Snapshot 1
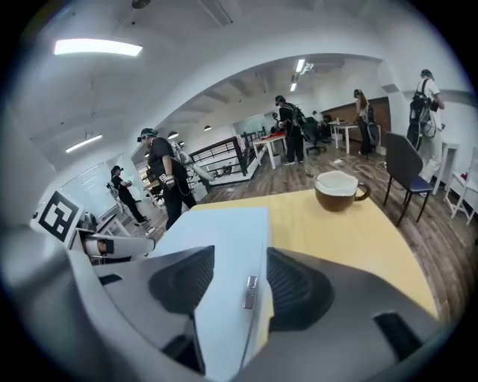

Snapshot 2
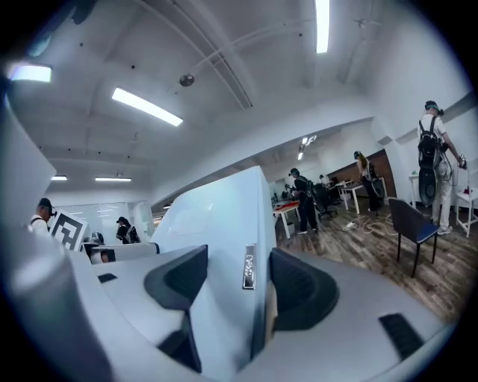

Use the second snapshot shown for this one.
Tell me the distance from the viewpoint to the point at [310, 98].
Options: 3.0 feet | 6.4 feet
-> 6.4 feet
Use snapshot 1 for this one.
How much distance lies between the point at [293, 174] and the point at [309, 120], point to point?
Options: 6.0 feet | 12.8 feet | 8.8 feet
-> 8.8 feet
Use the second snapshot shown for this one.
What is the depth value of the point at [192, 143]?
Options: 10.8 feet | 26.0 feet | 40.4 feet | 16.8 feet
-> 10.8 feet
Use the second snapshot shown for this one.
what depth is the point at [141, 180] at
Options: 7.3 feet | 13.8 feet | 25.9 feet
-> 13.8 feet
